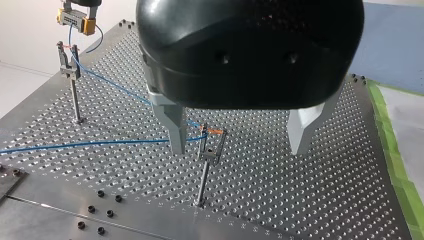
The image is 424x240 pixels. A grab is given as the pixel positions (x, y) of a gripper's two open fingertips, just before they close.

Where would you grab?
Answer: [[49, 56], [88, 64]]

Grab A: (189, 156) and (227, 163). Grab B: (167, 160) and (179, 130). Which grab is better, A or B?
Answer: A

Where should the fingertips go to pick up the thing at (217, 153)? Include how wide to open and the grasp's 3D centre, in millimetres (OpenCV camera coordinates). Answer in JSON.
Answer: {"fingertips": [[191, 149], [227, 155]], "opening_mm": 56, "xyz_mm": [-8, 39, 463]}

